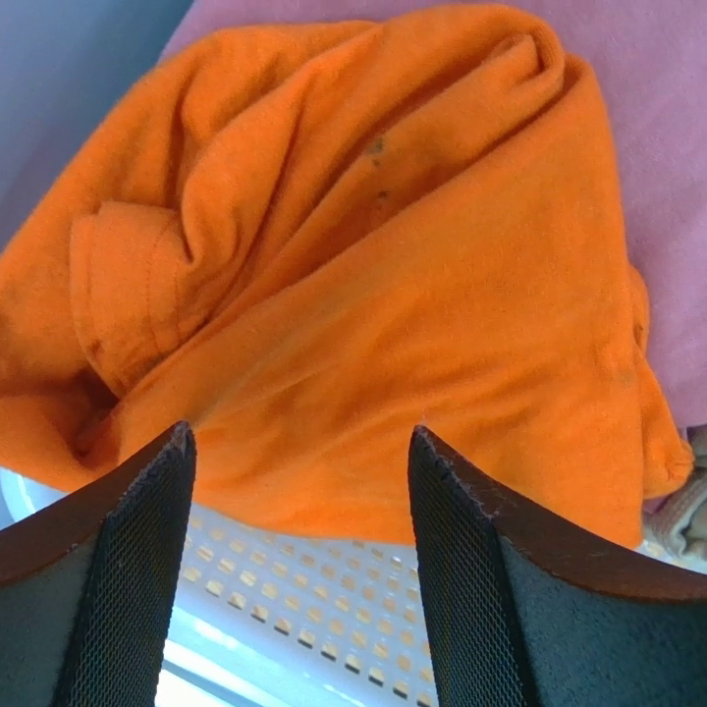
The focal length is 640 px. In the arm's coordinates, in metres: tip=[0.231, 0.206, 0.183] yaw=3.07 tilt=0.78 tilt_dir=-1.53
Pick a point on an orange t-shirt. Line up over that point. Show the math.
Orange t-shirt: pixel (374, 296)
Spot straight below the gripper: (316, 408)
Offset right in the image ≈ 0.017 m
Offset up in the image ≈ 0.034 m
Image right, in the arm's axes = (cos(yaw), sin(yaw)) = (cos(3.07), sin(3.07)) = (-0.997, 0.072)
Image up, in the arm's axes = (-sin(yaw), cos(yaw)) = (-0.072, -0.997)
Move = offset right × image right + offset up × image up = 0.017 × (-0.997, 0.072) + 0.034 × (-0.072, -0.997) = (-0.019, -0.033) m
Goal = tip + move = (0.231, 0.206) + (-0.019, -0.033) = (0.212, 0.173) m
Length of the move = √((-0.019)² + (-0.033)²) = 0.038 m
Lined up before the move (within 0.02 m)? 0.038 ≥ 0.02, so no
